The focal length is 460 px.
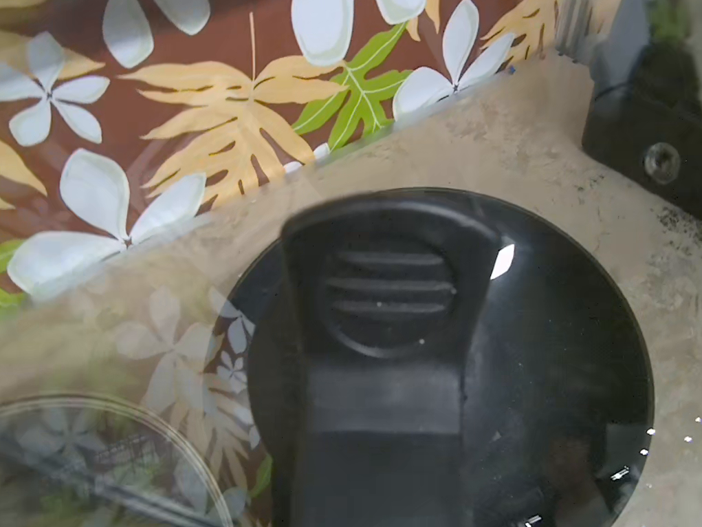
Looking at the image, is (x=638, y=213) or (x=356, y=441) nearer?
(x=356, y=441)

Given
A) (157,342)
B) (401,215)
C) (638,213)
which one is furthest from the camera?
(638,213)

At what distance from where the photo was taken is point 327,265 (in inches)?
3.02

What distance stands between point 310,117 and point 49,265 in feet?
1.13

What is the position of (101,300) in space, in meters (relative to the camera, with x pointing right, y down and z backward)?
(-0.259, 0.040, -0.505)

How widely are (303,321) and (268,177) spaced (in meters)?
0.58

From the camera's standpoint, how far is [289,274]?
0.256 feet

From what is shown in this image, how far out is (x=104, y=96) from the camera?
484 millimetres

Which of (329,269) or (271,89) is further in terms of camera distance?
(271,89)

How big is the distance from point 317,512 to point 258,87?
0.55m

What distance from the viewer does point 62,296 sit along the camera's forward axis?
517 mm

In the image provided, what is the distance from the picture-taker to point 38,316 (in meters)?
0.50

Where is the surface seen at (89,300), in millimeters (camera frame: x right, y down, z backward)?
(-272, 40, -507)

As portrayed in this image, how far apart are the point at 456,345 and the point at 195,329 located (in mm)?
424

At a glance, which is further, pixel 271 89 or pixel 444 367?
pixel 271 89

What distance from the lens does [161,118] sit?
524 mm

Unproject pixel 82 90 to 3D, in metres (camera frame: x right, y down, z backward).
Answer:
(-0.250, -0.149, -0.472)

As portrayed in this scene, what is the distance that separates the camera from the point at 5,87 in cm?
44.2

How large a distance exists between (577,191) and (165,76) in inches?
18.19

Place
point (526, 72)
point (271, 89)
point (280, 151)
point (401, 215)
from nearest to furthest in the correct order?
1. point (401, 215)
2. point (271, 89)
3. point (280, 151)
4. point (526, 72)

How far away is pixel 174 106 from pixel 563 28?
0.61 meters

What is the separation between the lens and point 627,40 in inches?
18.25

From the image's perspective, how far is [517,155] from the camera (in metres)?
0.58
